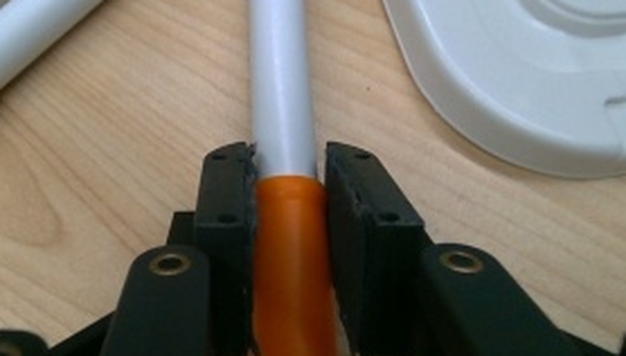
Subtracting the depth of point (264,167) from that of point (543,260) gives 3 cm.
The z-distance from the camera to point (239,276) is 7 cm.
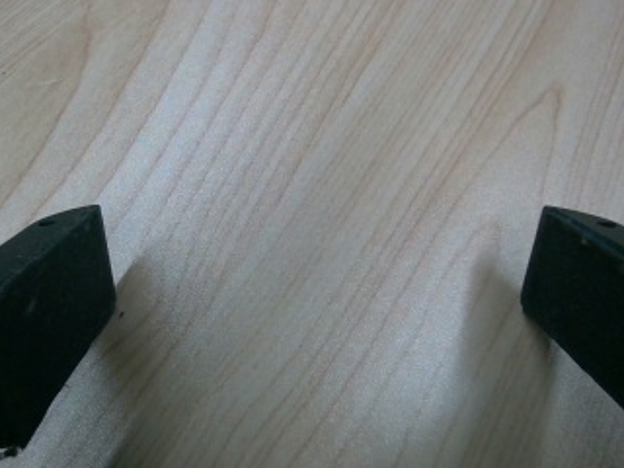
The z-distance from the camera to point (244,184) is 11 cm.
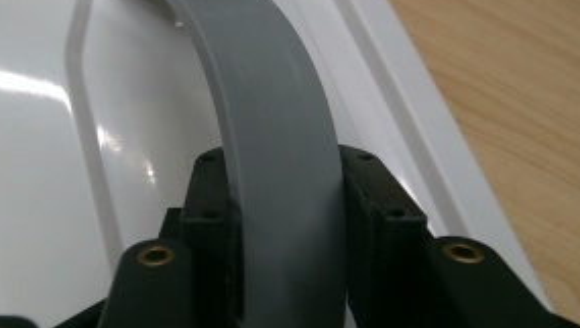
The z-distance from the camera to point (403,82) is 15 cm.
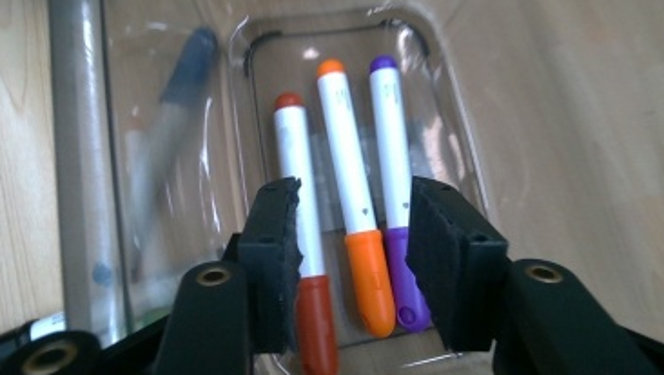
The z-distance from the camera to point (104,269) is 17 cm.
